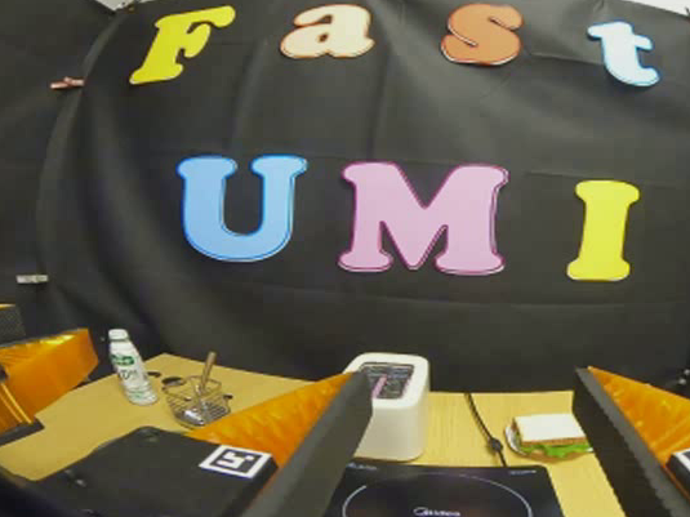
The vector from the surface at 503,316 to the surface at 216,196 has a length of 80.4 cm.
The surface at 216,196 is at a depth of 100.0 cm.
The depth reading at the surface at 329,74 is 88.6 cm.
